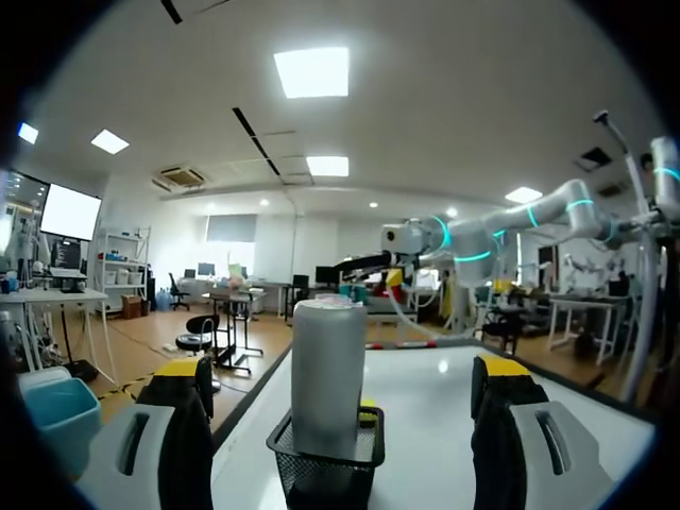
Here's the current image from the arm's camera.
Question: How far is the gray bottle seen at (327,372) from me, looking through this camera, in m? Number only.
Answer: 0.12

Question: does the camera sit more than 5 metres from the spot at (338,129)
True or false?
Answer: False

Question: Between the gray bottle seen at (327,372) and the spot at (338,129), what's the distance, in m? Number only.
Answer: 2.68

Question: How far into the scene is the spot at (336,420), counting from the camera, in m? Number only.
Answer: 0.12

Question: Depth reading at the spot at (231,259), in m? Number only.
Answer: 4.75

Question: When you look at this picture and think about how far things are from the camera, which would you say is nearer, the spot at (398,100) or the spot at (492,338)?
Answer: spot at (398,100)

